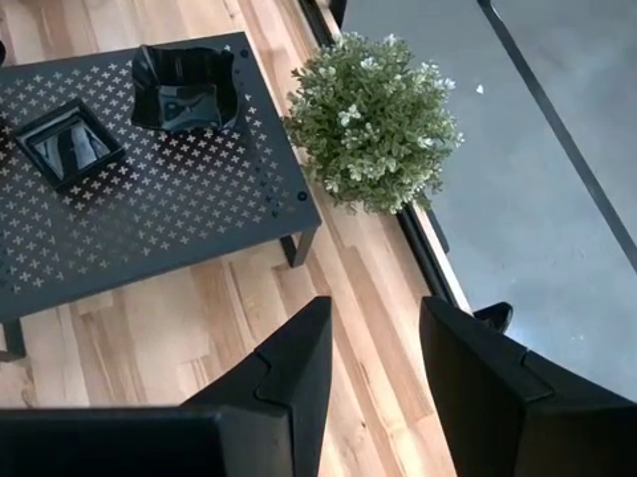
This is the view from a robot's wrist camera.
### To grasp the small square plate near (65, 141), what opening width is needed, in metres? Answer in a sentence.
I'd say 0.060 m.

### The glossy black wavy-rimmed mini plate near (187, 94) width, in metres? Tell me briefly.
Looks like 0.086 m.

### How far back from the lens is the small square plate near (65, 141), in metres? Tell me briefly.
About 0.360 m from the camera.

### So how far away from us is the glossy black wavy-rimmed mini plate near (187, 94) in this picture, in metres? Tell me briefly.
Estimated at 0.410 m.

